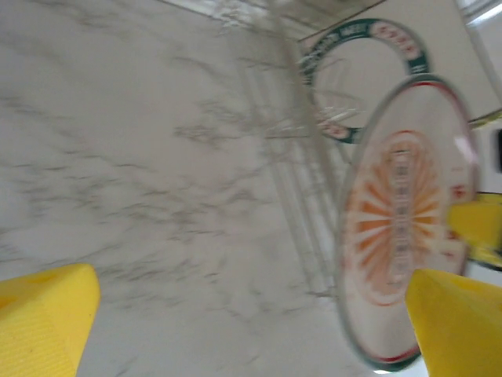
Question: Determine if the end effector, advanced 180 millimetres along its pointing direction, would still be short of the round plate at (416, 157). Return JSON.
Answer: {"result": false}

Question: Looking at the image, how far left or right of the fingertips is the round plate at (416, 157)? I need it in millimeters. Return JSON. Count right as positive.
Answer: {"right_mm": 108}

